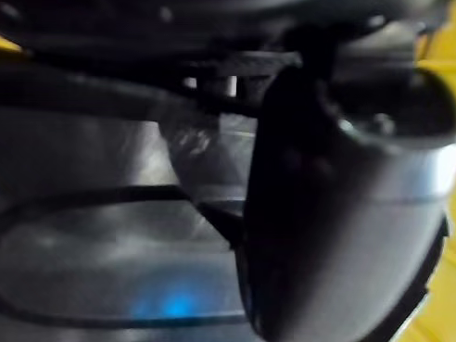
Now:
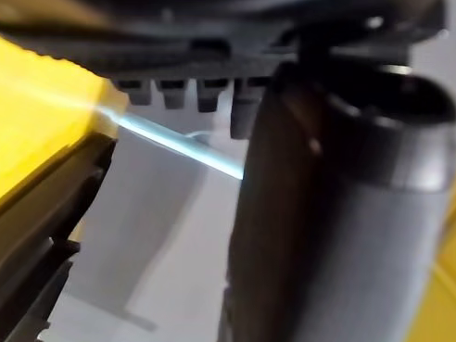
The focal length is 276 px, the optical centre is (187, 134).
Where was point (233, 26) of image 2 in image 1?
on the gripper
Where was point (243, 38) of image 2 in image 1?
on the gripper
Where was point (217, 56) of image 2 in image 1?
on the gripper
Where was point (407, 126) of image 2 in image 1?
on the gripper
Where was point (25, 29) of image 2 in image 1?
on the gripper
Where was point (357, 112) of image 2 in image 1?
on the gripper
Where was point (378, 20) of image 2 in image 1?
on the gripper
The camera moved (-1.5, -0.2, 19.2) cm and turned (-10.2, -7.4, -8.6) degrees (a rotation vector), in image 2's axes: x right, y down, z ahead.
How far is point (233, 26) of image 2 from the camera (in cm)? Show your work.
Match in image 1: it moves with the camera, so can't triangulate
Estimated depth ≈ 5.0 cm
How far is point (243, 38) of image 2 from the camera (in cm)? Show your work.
Match in image 1: it moves with the camera, so can't triangulate
Estimated depth ≈ 5.3 cm
